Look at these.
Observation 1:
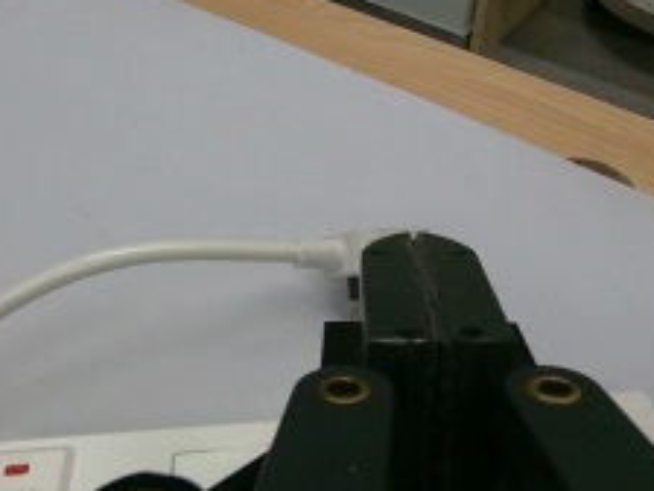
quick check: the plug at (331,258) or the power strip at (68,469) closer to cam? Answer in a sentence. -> In the depth comparison of the plug at (331,258) and the power strip at (68,469), the closer one is the power strip.
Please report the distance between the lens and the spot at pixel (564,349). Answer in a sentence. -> In this image, the depth of the spot at pixel (564,349) is roughly 9.5 inches.
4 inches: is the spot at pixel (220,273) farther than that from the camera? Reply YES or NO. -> YES
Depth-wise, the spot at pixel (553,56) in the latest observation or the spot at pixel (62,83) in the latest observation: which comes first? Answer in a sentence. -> Between the spot at pixel (553,56) in the latest observation and the spot at pixel (62,83) in the latest observation, the one that comes first in depth is the spot at pixel (62,83) in the latest observation.
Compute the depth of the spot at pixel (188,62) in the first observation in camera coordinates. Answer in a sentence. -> The z-distance from the camera to the spot at pixel (188,62) in the first observation is 15.0 inches.
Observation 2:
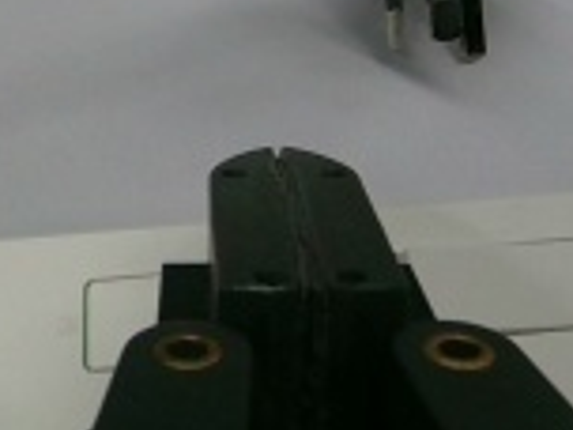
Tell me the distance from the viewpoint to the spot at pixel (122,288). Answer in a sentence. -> The camera's distance to the spot at pixel (122,288) comes out to 4.5 inches.
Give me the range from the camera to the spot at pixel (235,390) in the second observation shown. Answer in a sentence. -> The camera sees the spot at pixel (235,390) in the second observation shown at a depth of 2.6 inches.
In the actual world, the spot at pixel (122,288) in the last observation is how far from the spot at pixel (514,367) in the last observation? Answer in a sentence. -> As the crow flies, the spot at pixel (122,288) in the last observation to the spot at pixel (514,367) in the last observation is 2.4 inches.
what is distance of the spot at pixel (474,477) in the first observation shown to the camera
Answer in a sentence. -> The z-distance from the camera to the spot at pixel (474,477) in the first observation shown is 3.1 inches.
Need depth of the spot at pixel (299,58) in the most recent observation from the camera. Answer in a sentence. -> The spot at pixel (299,58) in the most recent observation appears at a camera distance of 6.8 inches.
